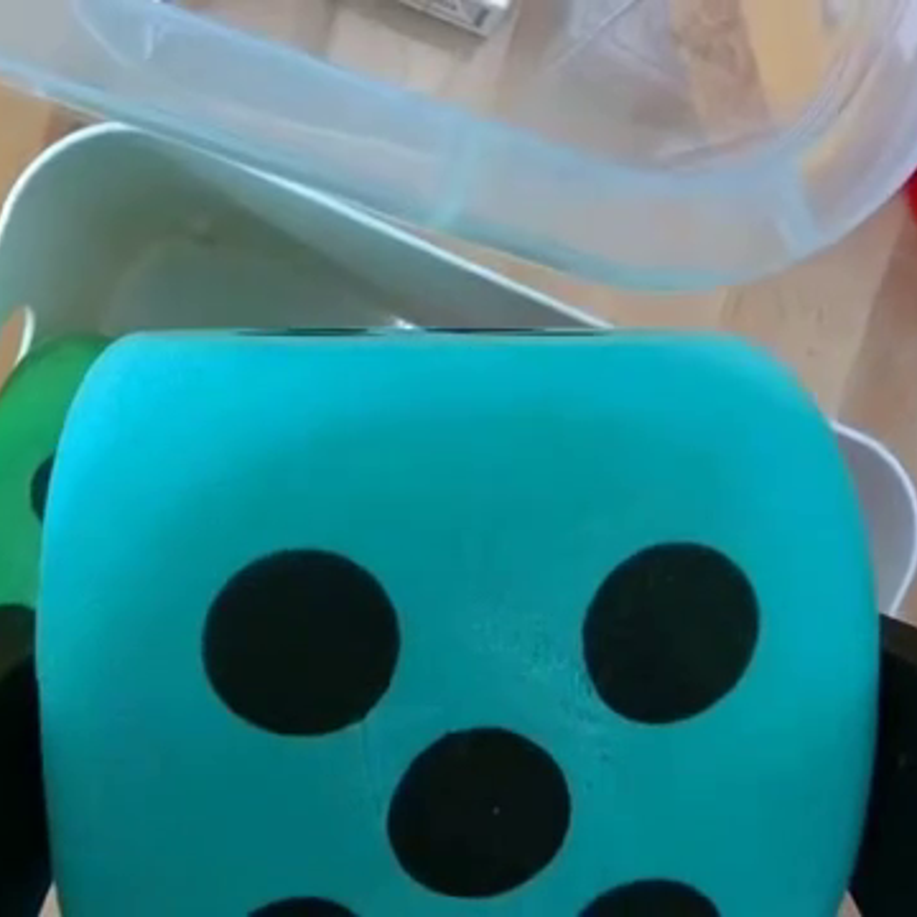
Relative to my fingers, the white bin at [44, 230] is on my left.
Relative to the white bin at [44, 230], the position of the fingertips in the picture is lower.
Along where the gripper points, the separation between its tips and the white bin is 7 centimetres.
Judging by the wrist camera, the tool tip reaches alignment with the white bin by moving up.
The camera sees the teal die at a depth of 7 centimetres.
